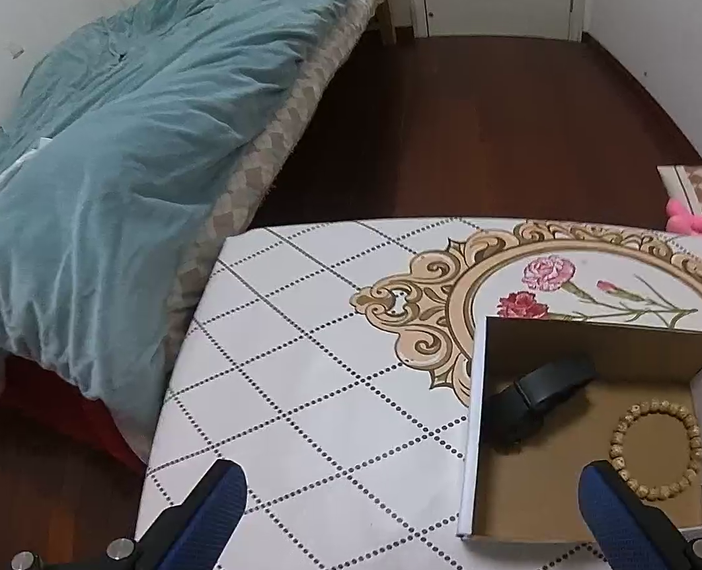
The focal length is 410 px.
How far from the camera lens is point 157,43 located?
0.970 m

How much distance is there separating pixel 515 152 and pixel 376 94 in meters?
0.671

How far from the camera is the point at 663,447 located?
195 mm

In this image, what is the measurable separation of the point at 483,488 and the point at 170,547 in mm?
205

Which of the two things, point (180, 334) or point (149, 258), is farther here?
point (180, 334)

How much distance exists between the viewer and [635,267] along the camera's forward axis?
290 mm

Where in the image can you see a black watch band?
(537, 402)

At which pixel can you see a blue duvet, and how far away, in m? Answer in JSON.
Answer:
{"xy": [77, 214], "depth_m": 0.285}

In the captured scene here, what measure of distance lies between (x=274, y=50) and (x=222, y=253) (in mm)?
366

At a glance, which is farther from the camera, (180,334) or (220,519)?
(180,334)

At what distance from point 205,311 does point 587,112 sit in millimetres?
1491

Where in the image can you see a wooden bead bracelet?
(659, 448)

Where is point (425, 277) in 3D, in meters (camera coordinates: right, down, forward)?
(0.060, -0.007, 0.328)

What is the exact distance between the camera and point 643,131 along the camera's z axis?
3.700ft

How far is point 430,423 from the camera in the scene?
252 millimetres

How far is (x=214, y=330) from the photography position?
34.3 centimetres

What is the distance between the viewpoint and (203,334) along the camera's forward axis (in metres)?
0.343

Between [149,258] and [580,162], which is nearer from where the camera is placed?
[149,258]

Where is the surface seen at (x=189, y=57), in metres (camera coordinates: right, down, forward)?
(-0.257, -0.354, 0.518)

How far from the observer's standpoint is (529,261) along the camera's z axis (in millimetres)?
317
